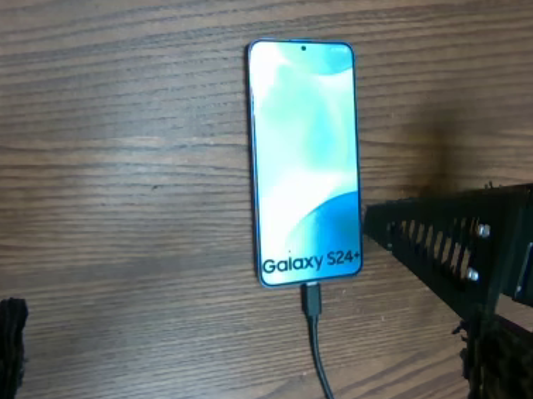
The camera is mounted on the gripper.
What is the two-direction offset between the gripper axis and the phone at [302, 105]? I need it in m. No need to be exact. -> 0.03 metres to the right / 0.02 metres down
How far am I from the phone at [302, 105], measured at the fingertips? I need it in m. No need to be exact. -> 0.22 metres
